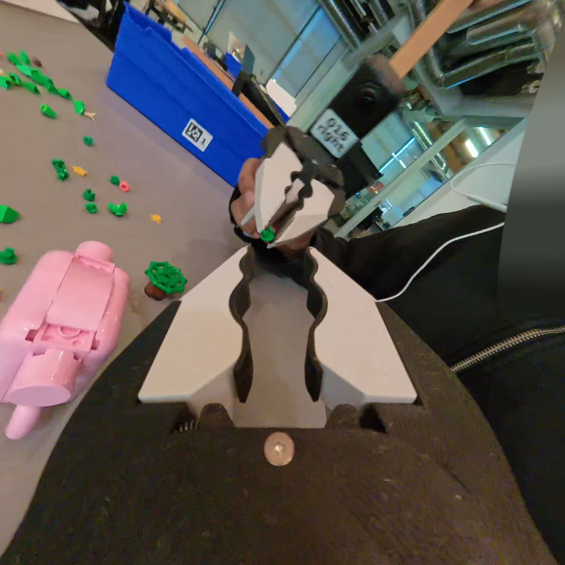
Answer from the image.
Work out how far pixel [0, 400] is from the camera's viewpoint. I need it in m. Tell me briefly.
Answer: The depth of pixel [0, 400] is 0.101m.
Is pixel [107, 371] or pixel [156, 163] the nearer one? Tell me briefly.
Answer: For pixel [107, 371] versus pixel [156, 163], closer to the camera is pixel [107, 371].
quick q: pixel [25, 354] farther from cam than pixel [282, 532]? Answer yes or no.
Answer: Yes.
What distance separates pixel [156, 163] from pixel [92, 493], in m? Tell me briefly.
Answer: The 3D distance between pixel [156, 163] and pixel [92, 493] comes to 0.358m.
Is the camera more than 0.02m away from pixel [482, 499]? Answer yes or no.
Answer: Yes.
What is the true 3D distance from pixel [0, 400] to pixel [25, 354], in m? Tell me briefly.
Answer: From pixel [0, 400] to pixel [25, 354] it is 0.034m.
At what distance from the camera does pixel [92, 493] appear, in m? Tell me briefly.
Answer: Pixel [92, 493] lies at roughly 0.047m from the camera.
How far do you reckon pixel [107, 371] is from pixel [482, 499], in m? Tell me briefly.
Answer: Pixel [107, 371] and pixel [482, 499] sit about 0.089m from each other.
